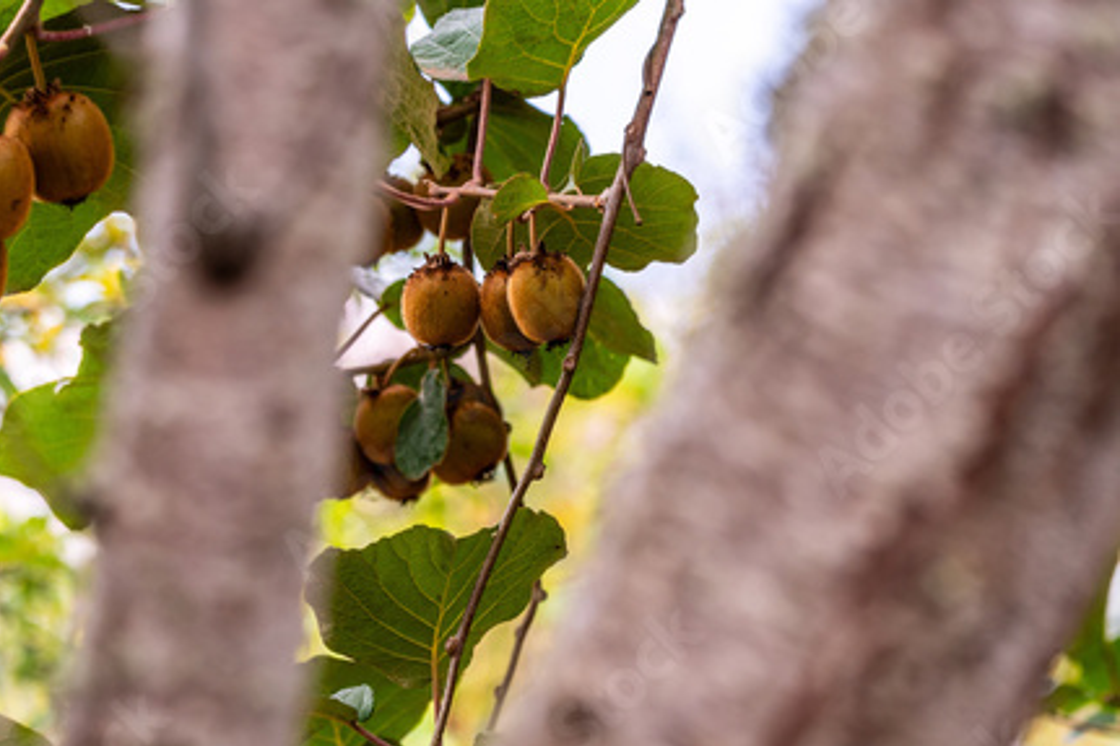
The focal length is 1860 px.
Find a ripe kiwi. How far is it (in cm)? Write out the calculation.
Location: (63, 144)
Endpoints: (35, 89), (89, 193)
Apparent span = √((89 - 35)² + (193 - 89)²) = 117 px
Physical span ≈ 5.1 cm
Depth = focal length · physical span / apparent span = 1860 · 5.1 / 117 = 81.1 cm
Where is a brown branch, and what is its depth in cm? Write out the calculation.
Location: (515, 653)
Endpoints: (489, 731), (541, 580)
Apparent span = √((541 - 489)² + (731 - 580)²) = 160 px
Physical span ≈ 8.1 cm
Depth = focal length · physical span / apparent span = 1860 · 8.1 / 160 = 94.2 cm
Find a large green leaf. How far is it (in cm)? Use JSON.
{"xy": [11, 87], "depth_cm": 86.8}
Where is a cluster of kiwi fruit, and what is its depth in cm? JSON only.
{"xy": [3, 196], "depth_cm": 78.5}
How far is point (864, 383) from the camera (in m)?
0.491
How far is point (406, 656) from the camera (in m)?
0.958
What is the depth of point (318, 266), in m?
0.501
